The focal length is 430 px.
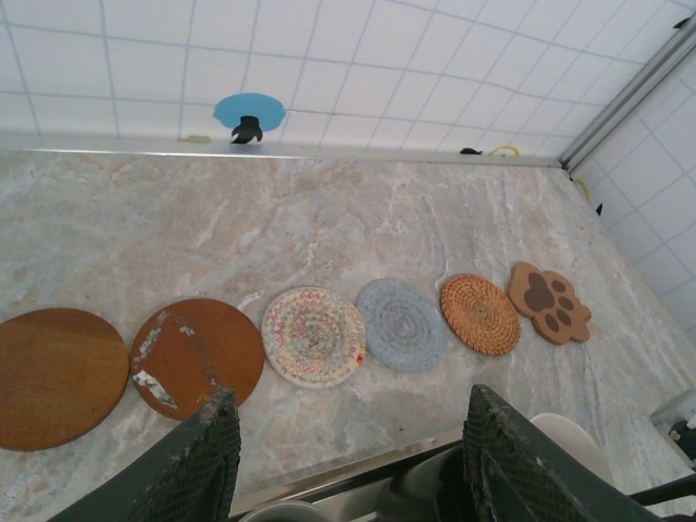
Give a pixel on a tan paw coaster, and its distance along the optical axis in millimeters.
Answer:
(548, 301), 554 millimeters

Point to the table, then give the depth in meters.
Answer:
[326, 219], 0.518 meters

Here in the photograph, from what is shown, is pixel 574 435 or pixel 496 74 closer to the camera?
pixel 574 435

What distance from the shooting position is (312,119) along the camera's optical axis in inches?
22.84

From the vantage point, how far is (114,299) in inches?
14.90

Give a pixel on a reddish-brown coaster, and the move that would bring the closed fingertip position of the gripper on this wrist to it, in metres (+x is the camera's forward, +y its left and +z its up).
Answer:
(197, 352), offset (0.269, 0.129, -0.044)

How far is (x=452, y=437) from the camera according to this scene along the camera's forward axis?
0.40 metres

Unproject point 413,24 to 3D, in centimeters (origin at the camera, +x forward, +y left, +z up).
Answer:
(50.8, -8.0, 28.6)

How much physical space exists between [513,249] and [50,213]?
1.829 feet

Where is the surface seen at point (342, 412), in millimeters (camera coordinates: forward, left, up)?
(388, 4, -136)

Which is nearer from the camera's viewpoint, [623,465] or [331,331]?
[331,331]

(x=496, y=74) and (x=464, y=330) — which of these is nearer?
(x=464, y=330)

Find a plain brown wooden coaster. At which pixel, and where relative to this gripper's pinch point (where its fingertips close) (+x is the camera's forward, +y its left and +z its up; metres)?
[60,376], offset (0.224, 0.219, -0.053)

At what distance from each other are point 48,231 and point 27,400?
164 mm

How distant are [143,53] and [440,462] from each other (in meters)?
0.47

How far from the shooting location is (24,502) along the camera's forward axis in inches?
11.11

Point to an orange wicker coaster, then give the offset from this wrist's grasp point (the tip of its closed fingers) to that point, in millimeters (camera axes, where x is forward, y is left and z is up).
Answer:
[481, 313], offset (410, -158, -27)

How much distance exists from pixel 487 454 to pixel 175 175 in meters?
0.48

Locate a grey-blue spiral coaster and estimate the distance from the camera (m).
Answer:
(400, 323), 0.458 m

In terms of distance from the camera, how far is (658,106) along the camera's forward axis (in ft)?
2.31

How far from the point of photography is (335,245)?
0.50 m

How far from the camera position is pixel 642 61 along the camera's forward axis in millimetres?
685

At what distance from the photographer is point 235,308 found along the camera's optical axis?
1.312 feet
